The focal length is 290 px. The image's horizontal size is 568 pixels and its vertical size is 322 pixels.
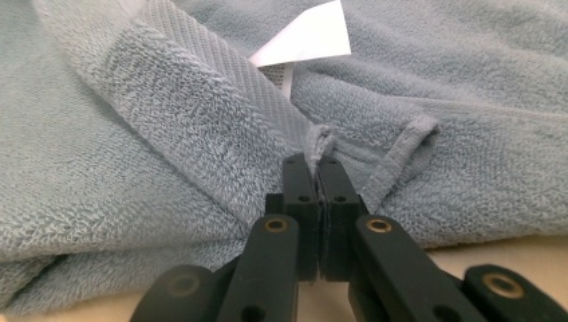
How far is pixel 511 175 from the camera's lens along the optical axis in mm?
98

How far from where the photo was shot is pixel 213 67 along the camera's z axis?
121mm

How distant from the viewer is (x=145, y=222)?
10.1 centimetres

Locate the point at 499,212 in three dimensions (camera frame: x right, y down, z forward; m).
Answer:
(0.070, 0.017, 0.094)

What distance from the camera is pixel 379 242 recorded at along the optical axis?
6.3 cm

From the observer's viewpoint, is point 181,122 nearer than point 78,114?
Yes

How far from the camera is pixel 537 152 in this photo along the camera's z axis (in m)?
0.100

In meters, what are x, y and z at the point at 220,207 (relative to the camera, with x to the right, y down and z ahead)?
(-0.024, 0.018, 0.111)

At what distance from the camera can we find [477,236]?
3.78 inches

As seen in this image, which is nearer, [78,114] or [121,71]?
[121,71]

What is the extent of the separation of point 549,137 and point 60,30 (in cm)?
20.9

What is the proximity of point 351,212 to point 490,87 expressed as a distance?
4.46 inches

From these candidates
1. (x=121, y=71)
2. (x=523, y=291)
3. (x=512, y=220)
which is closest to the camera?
(x=523, y=291)

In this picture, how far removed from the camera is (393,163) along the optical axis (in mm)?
106

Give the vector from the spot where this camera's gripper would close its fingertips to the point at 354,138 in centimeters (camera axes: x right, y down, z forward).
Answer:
(2.2, -1.6, 1.4)

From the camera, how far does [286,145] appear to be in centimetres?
11.3

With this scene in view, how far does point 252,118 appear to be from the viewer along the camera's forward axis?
0.112m

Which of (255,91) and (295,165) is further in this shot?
(255,91)

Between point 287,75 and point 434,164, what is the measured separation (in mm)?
87

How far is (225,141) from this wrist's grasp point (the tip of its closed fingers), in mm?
34

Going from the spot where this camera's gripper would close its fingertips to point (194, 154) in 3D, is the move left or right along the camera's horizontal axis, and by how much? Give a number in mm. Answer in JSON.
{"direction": "left", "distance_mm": 43}

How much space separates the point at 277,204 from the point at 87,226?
0.211 ft

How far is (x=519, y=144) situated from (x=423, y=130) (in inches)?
1.30

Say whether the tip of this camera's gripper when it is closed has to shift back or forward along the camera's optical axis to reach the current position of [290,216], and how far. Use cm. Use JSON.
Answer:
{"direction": "back", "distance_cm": 3.6}

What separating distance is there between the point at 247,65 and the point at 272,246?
9.2 centimetres

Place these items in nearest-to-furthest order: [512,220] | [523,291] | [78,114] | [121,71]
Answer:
[523,291] < [512,220] < [121,71] < [78,114]

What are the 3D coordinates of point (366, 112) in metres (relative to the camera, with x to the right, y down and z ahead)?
(0.036, -0.021, 0.126)
